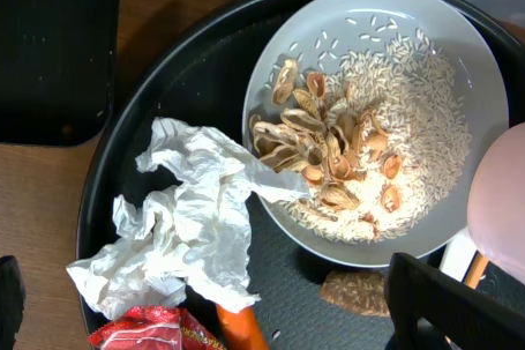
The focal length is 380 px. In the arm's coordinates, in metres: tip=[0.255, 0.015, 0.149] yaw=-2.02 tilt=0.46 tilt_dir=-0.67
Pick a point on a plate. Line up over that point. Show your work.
Plate: pixel (336, 27)
Going straight down, the gripper lands at: (182, 199)
Gap right in the picture ≈ 0.105 m
Gap up in the picture ≈ 0.113 m
Picture right, in the arm's axes = (cos(yaw), sin(yaw)) = (cos(-2.02), sin(-2.02)) = (-0.434, -0.901)
Picture up, in the arm's axes = (-sin(yaw), cos(yaw)) = (0.901, -0.434)
Move = gap right × picture right + gap up × picture up = 0.105 × (-0.434, -0.901) + 0.113 × (0.901, -0.434) = (0.056, -0.144) m
Goal = tip + move = (0.255, 0.015) + (0.056, -0.144) = (0.311, -0.129) m
Distance to move = √(0.056² + (-0.144)²) = 0.155 m
Already lined up (within 0.02 m)? 0.155 ≥ 0.02, so no
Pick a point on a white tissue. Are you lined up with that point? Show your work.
White tissue: pixel (181, 244)
Going straight down, the gripper lands at: (182, 199)
Gap right in the picture ≈ -0.001 m
Gap up in the picture ≈ -0.026 m
Picture right, in the arm's axes = (cos(yaw), sin(yaw)) = (cos(-2.02), sin(-2.02)) = (-0.434, -0.901)
Picture up, in the arm's axes = (-sin(yaw), cos(yaw)) = (0.901, -0.434)
Move = gap right × picture right + gap up × picture up = -0.001 × (-0.434, -0.901) + (-0.026) × (0.901, -0.434) = (-0.023, 0.012) m
Goal = tip + move = (0.255, 0.015) + (-0.023, 0.012) = (0.232, 0.027) m
Distance to move = √((-0.023)² + 0.012²) = 0.026 m
Lined up (within 0.02 m)? 0.026 ≥ 0.02, so no
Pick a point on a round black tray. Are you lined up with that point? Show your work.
Round black tray: pixel (192, 86)
Going straight down, the gripper lands at: (182, 199)
Gap right in the picture ≈ 0.007 m
Gap up in the picture ≈ 0.070 m
Picture right, in the arm's axes = (cos(yaw), sin(yaw)) = (cos(-2.02), sin(-2.02)) = (-0.434, -0.901)
Picture up, in the arm's axes = (-sin(yaw), cos(yaw)) = (0.901, -0.434)
Move = gap right × picture right + gap up × picture up = 0.007 × (-0.434, -0.901) + 0.070 × (0.901, -0.434) = (0.060, -0.037) m
Goal = tip + move = (0.255, 0.015) + (0.060, -0.037) = (0.315, -0.022) m
Distance to move = √(0.060² + (-0.037)²) = 0.070 m
Lined up (within 0.02 m)? 0.070 ≥ 0.02, so no
